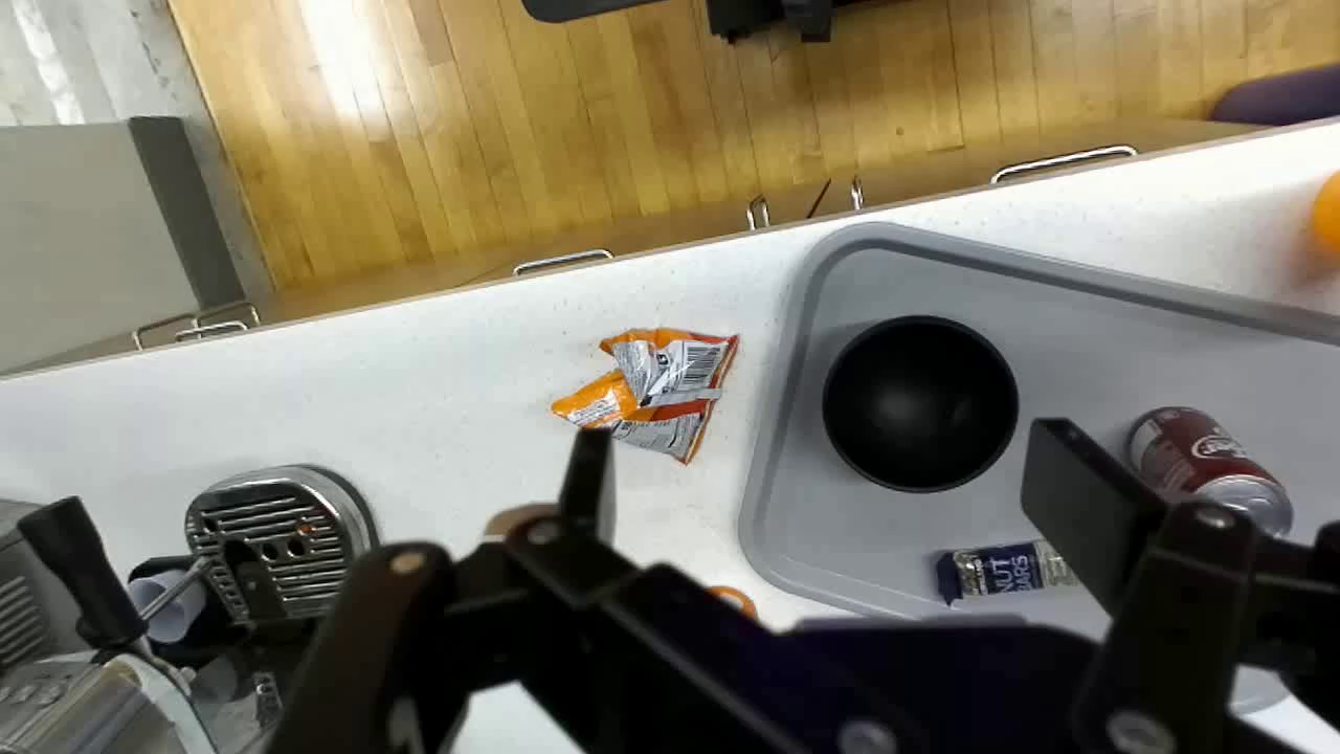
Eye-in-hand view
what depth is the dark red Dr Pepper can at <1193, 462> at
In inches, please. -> approximately 17.8 inches
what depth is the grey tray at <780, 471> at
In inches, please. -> approximately 23.8 inches
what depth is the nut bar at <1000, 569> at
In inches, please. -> approximately 22.3 inches
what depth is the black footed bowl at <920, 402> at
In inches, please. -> approximately 21.5 inches
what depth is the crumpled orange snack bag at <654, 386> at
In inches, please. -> approximately 21.7 inches
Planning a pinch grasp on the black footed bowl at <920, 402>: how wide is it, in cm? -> approximately 12.2 centimetres
